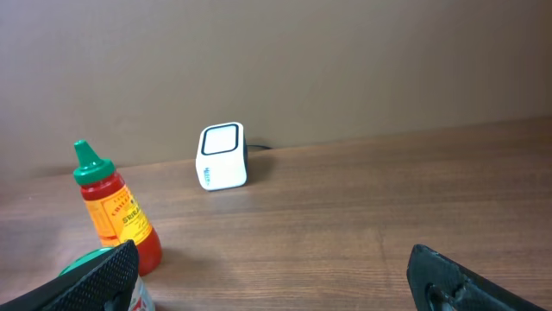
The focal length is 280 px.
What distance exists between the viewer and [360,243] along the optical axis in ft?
1.125

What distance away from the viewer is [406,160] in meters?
0.499

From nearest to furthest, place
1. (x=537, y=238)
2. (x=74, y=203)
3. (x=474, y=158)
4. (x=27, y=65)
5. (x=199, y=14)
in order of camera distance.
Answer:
(x=537, y=238) → (x=474, y=158) → (x=199, y=14) → (x=74, y=203) → (x=27, y=65)

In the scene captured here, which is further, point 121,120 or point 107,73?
point 121,120

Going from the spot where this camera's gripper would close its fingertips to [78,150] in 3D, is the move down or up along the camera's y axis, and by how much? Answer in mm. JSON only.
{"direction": "up", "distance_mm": 39}

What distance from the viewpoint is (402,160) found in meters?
0.501

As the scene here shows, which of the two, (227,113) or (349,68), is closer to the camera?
(349,68)

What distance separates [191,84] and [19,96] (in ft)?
1.410

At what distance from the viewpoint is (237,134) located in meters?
0.547

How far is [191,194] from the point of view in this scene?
1.720 ft

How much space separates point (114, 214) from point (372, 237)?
308mm

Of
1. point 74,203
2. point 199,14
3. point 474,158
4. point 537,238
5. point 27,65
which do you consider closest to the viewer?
point 537,238

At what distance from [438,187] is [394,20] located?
1.016ft

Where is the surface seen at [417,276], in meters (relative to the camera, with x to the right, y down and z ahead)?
(0.046, 0.039, 0.089)

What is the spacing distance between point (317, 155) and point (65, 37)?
0.586 m

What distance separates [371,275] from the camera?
299 mm

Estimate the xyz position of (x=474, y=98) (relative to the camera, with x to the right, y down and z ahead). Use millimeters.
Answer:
(402, -113, 553)

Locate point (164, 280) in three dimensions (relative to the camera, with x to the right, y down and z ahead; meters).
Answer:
(-0.135, 0.155, 0.344)

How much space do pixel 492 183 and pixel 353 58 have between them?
12.39 inches

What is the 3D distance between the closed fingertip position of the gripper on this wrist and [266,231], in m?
0.306

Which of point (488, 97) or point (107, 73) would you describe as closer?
point (488, 97)

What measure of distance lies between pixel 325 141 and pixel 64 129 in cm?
63.9

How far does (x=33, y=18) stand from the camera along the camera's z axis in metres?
0.573

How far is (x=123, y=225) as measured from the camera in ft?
1.066

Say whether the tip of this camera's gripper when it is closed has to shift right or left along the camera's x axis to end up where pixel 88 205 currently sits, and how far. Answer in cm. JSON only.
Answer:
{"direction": "left", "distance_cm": 20.8}

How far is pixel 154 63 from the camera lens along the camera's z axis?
23.21 inches

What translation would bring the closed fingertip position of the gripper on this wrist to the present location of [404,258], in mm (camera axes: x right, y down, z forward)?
(146, 81, 215)
